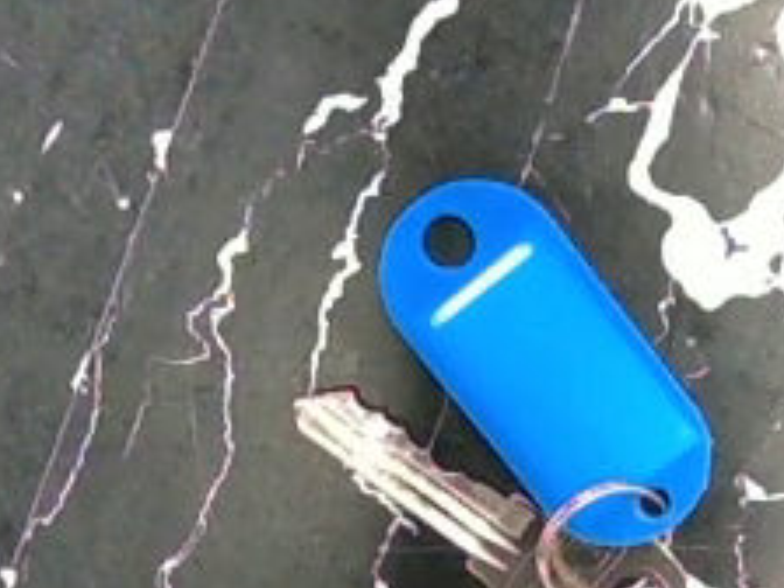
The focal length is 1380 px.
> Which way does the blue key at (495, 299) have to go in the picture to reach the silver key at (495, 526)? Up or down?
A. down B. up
A. down
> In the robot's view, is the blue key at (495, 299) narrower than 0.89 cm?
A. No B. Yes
A. No
